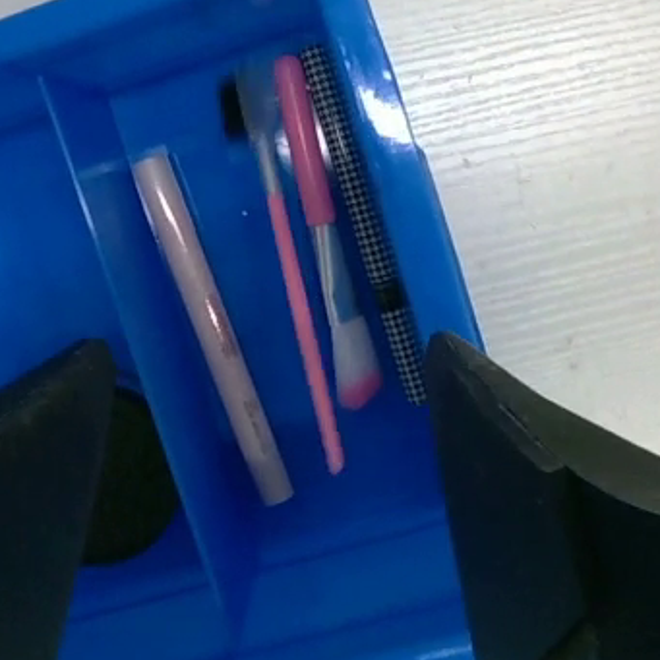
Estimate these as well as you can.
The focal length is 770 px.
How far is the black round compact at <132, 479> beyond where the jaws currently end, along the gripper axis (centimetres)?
2.5 centimetres
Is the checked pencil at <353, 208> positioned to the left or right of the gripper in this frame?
right
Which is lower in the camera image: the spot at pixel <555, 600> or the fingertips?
the spot at pixel <555, 600>
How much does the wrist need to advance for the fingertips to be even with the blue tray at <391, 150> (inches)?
2.4 inches
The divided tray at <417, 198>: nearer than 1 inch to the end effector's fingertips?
nope
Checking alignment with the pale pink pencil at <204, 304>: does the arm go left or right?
left
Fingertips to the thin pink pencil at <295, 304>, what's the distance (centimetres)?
11.8 centimetres
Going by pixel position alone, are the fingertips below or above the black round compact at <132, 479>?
above
